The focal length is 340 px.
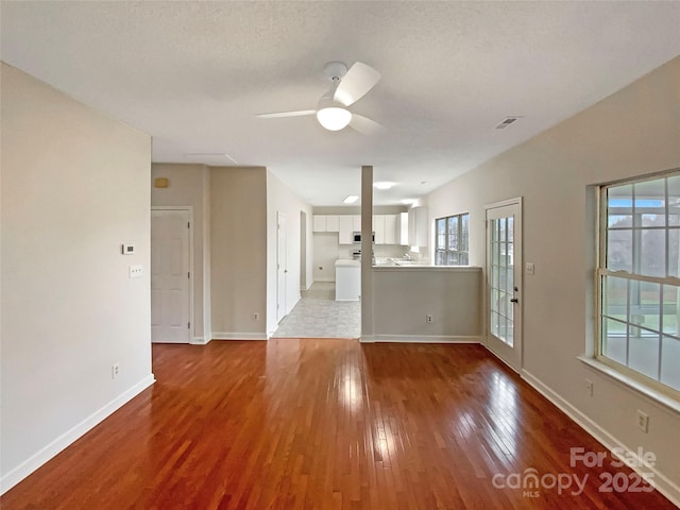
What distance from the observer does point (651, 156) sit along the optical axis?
2.08 metres

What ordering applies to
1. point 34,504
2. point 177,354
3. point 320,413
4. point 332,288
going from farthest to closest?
point 332,288
point 177,354
point 320,413
point 34,504

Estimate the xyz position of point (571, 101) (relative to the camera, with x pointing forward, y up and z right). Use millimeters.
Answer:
(2508, 1148, 1728)

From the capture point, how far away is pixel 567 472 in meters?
2.12

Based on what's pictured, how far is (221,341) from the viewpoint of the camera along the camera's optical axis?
16.1ft

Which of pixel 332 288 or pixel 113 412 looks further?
pixel 332 288

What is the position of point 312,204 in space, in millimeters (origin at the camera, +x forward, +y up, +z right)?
(9859, 1484, -797)

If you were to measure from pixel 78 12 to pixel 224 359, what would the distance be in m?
3.57

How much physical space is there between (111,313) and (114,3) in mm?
2371

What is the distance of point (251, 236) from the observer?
4.93 metres

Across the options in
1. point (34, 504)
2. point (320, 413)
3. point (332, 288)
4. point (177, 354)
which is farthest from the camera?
point (332, 288)

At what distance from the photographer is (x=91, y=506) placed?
6.11ft

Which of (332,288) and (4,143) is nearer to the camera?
(4,143)

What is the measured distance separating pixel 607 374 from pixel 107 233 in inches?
160

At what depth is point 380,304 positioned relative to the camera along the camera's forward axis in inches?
191

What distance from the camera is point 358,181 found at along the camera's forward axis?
19.9ft

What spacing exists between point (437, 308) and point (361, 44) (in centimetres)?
382

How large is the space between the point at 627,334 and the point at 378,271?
286cm

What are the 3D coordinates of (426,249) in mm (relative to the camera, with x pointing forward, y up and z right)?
(7801, 136, 2014)

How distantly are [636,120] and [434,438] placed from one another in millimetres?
2569

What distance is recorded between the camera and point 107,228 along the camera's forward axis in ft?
9.37

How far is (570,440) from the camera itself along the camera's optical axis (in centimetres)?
246

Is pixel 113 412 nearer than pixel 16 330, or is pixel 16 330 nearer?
pixel 16 330
